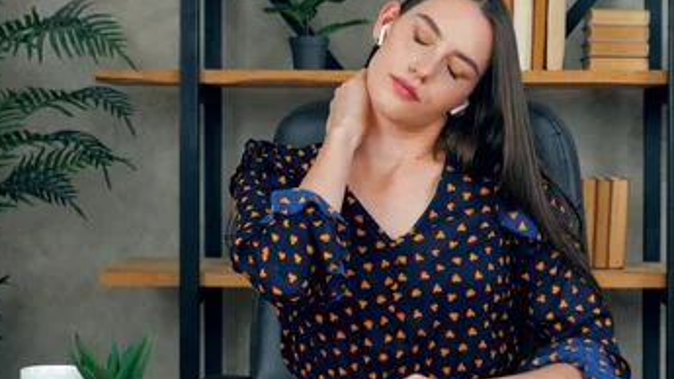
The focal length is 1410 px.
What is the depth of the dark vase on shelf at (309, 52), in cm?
335.1
